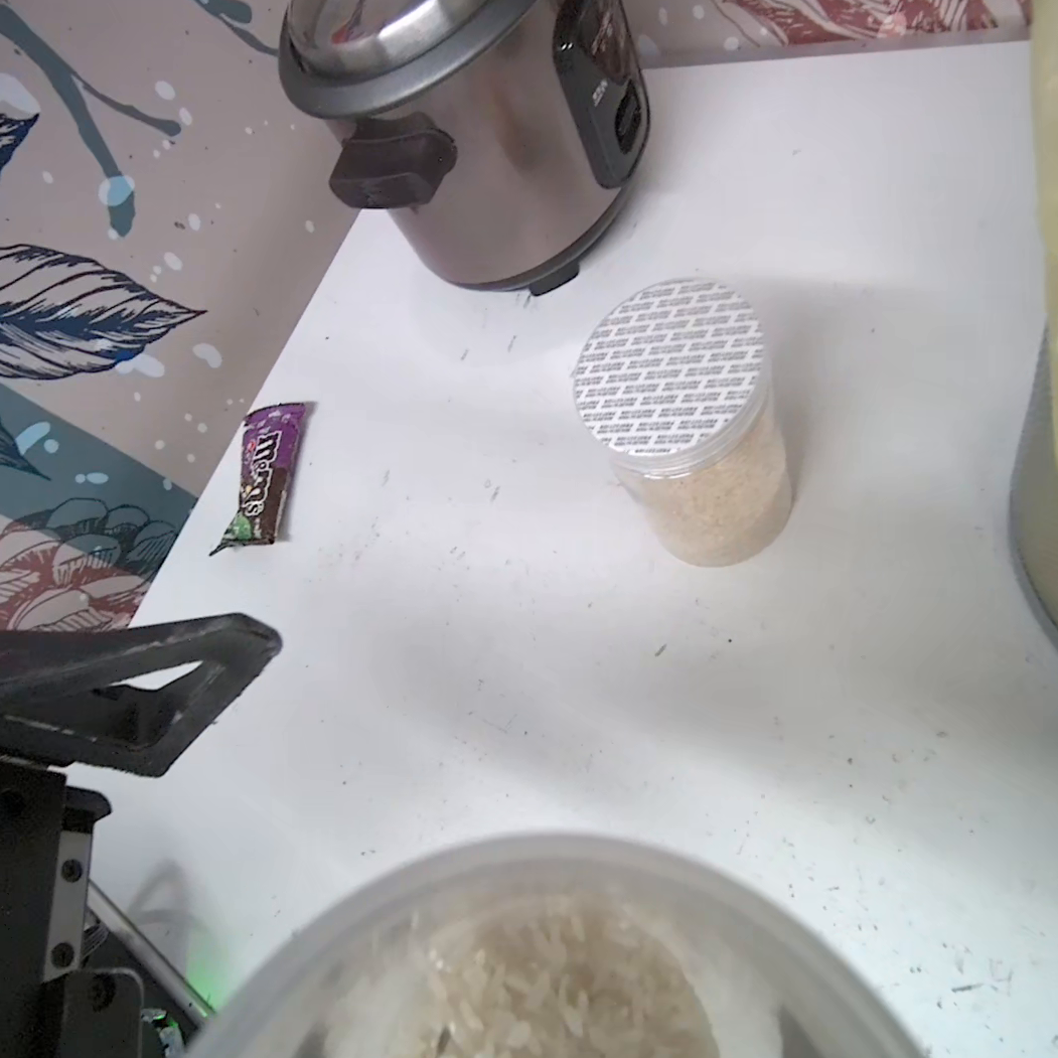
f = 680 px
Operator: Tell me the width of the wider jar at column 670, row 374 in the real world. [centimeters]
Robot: Around 7.2 cm, I'd say.
